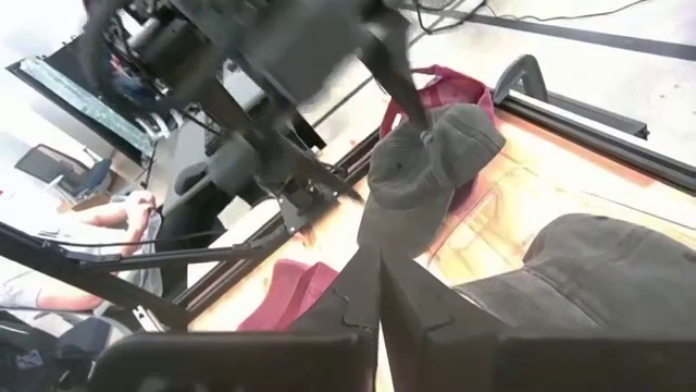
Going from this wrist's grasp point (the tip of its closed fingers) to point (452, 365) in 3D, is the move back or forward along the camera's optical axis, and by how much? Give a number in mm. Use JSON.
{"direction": "back", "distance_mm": 58}

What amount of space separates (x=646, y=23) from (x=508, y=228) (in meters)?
1.826

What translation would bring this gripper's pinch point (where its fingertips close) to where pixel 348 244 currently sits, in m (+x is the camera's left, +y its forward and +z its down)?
(0.004, 0.491, 0.059)

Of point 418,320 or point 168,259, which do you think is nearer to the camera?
point 418,320

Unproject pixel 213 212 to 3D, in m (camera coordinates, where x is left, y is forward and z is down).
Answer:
(0.385, 1.036, 0.041)

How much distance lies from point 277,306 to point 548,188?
0.439 m

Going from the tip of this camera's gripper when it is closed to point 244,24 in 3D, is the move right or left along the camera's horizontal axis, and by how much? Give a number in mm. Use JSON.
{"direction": "left", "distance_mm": 65}

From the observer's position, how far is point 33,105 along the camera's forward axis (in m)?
4.227

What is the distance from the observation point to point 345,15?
0.568ft

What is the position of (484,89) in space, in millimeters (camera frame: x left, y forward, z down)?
(-217, 547, -169)

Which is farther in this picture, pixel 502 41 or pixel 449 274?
pixel 502 41

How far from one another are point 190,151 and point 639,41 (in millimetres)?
1931

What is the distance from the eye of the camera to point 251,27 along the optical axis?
192 mm

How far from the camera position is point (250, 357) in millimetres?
35

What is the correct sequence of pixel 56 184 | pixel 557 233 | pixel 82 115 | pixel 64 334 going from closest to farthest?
pixel 557 233
pixel 64 334
pixel 56 184
pixel 82 115

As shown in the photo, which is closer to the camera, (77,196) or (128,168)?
(77,196)

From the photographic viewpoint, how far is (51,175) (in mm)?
3955

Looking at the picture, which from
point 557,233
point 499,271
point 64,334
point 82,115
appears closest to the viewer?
point 557,233

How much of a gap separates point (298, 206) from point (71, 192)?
4.395 meters

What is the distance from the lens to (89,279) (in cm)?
59.6

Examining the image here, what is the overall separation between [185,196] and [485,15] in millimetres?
2351

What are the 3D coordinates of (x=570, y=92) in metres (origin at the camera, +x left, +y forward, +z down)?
(-1.037, 1.607, -0.490)

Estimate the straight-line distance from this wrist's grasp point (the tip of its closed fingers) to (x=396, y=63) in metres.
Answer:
0.160

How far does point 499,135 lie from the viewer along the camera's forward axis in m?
0.449

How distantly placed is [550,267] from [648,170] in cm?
21.8

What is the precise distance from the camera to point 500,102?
1.903 feet

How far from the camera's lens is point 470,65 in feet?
7.157
